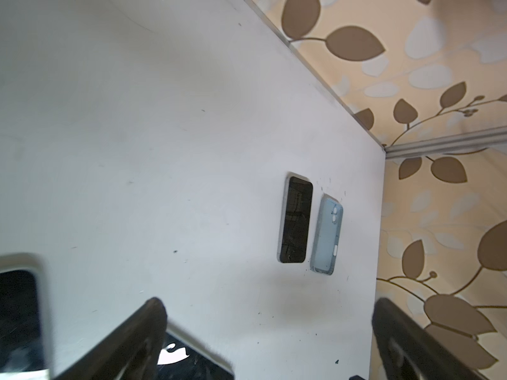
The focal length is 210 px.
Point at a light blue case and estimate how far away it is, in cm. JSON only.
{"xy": [331, 209], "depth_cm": 48.1}
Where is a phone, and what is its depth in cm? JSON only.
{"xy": [299, 187], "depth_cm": 40.3}
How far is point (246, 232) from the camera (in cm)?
32.9
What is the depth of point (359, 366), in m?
0.54
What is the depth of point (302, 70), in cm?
43.3
